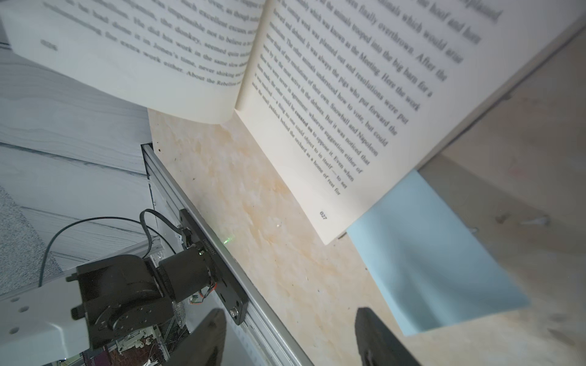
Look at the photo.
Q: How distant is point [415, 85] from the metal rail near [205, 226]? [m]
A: Looks like 0.32 m.
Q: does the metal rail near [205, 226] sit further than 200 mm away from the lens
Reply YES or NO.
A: YES
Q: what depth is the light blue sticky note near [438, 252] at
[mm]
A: Roughly 91 mm.
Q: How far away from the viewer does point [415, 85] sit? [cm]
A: It's about 9 cm away.
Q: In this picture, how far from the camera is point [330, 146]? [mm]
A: About 127 mm from the camera.
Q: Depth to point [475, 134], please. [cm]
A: Roughly 8 cm from the viewpoint.
